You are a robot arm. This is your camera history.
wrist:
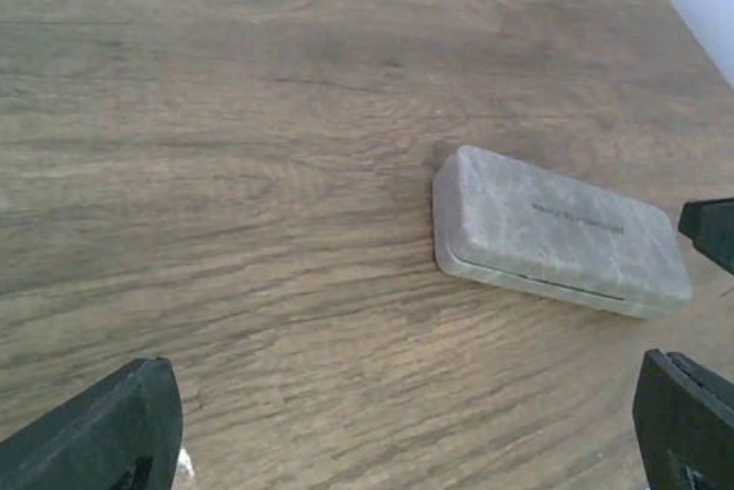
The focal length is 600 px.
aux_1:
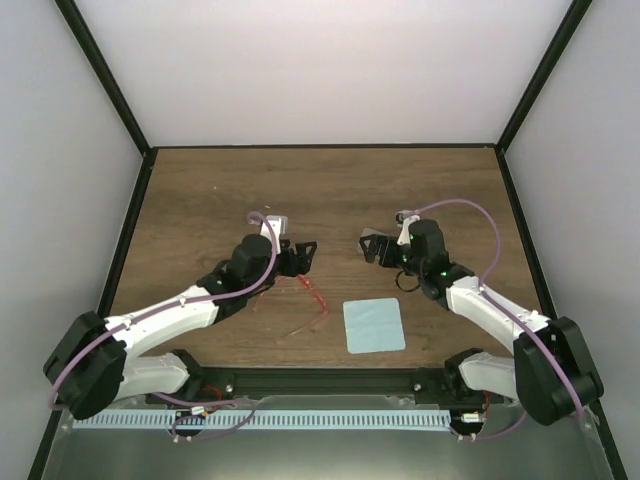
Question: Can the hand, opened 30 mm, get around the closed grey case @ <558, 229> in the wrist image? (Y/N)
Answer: N.

